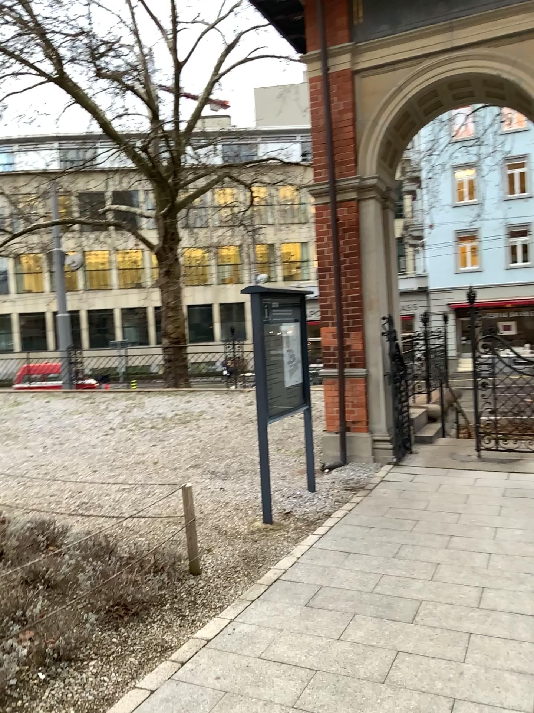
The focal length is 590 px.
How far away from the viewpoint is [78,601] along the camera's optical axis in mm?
3086

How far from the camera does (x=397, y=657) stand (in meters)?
2.73

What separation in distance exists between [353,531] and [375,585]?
39.7 inches

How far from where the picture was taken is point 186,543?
3764 millimetres

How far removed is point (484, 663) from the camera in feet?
8.77

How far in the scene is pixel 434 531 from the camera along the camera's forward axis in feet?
14.6

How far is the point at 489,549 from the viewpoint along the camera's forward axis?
160 inches

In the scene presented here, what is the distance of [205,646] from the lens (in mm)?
2900

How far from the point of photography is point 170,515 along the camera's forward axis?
4.77 metres

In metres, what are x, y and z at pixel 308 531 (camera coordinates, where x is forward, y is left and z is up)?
(4.62, -0.33, -1.43)

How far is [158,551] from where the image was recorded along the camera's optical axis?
355 cm

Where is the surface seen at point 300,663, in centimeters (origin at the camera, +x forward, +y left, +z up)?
(271, -16, -144)

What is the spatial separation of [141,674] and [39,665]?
502 millimetres

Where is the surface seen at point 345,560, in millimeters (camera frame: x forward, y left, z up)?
(3975, -531, -1416)
